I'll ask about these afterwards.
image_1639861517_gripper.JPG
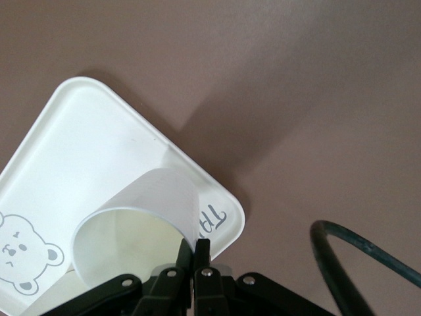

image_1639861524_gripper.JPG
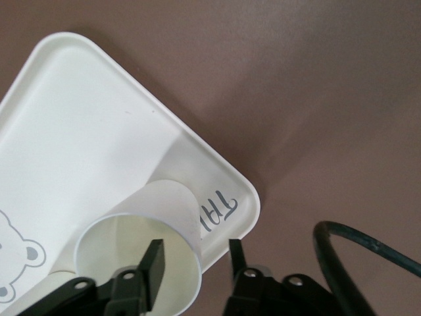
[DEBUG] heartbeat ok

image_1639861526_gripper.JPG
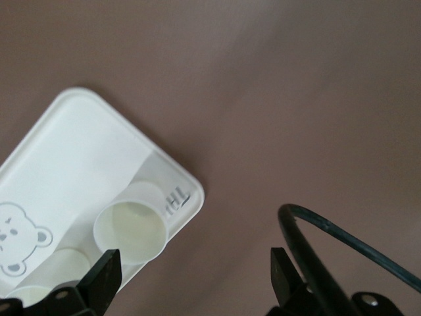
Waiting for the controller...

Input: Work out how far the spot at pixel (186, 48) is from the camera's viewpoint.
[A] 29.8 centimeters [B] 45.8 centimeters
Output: A
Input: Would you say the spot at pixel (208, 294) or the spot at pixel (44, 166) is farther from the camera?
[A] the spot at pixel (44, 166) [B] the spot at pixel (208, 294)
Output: B
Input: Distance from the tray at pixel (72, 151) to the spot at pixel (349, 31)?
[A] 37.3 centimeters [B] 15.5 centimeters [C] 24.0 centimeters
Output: A
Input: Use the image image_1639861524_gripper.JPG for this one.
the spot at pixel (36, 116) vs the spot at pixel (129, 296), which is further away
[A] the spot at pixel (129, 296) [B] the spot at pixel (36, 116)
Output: B
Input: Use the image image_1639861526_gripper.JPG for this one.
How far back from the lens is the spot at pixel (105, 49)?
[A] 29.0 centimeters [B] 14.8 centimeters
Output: A
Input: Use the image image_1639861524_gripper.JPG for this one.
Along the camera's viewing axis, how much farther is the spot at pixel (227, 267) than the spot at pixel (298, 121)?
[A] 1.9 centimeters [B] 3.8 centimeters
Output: B
